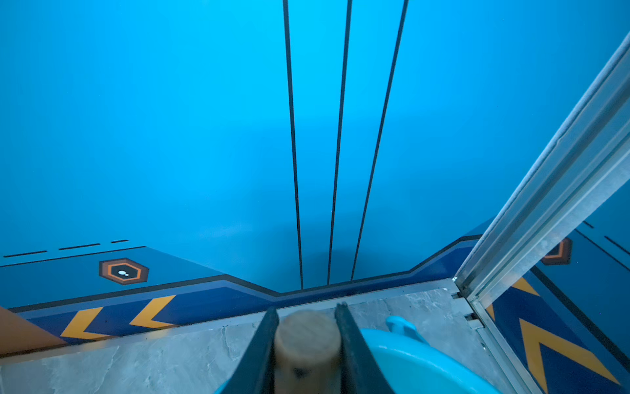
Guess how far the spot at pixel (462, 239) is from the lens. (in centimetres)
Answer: About 30.2 centimetres from the camera.
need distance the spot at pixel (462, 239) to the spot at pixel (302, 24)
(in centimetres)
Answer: Somewhere around 31.3 centimetres.
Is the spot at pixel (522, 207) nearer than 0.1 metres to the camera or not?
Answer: nope
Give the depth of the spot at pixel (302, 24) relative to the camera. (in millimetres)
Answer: It's about 131 millimetres away.
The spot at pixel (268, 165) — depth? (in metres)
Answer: 0.186 metres.
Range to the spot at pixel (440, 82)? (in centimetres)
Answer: Roughly 16.5 centimetres.
